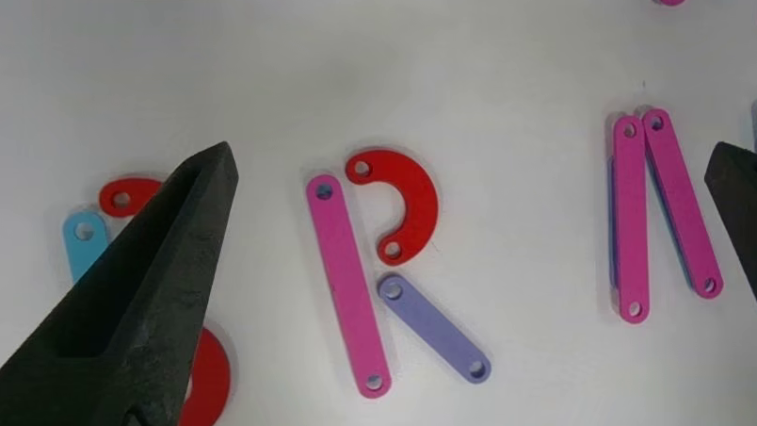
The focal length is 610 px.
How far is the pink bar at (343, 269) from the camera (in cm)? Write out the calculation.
Real size: about 13.2 cm
Edge pixels: (319, 175), (377, 397)
Apparent size = sqrt((377 - 319)^2 + (397 - 175)^2) = 229 px
Distance from the camera = focal length * real size / apparent size = 610 * 13.2 / 229 = 35.2 cm
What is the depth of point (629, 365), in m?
0.40
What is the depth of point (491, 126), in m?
0.37
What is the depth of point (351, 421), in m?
0.36
